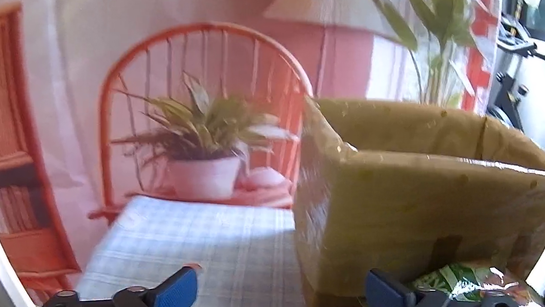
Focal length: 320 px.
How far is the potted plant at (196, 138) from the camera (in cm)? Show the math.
Real size: about 21.0 cm
Opposite edges: (158, 175), (240, 98)
Apparent size = sqrt((240 - 158)^2 + (175 - 98)^2) = 112 px
Distance = focal length * real size / apparent size = 320 * 21.0 / 112 = 60.0 cm
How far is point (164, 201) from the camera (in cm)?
56.9
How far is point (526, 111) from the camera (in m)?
1.252
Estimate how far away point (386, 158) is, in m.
0.230
